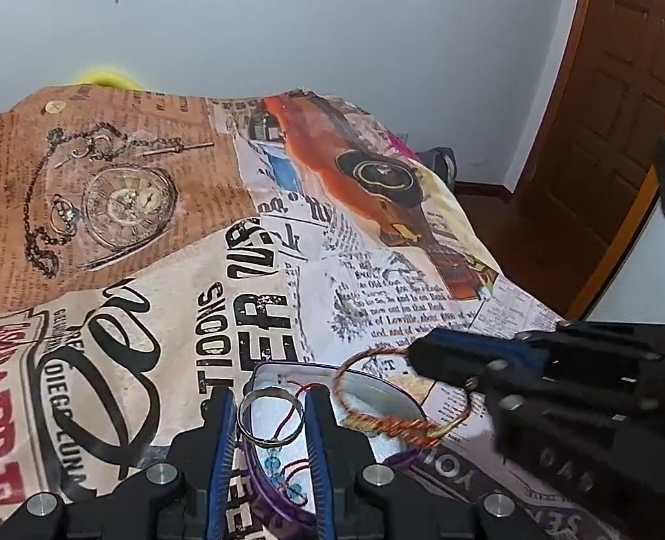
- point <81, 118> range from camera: 45 cm
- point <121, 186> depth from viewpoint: 47 cm
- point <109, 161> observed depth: 47 cm
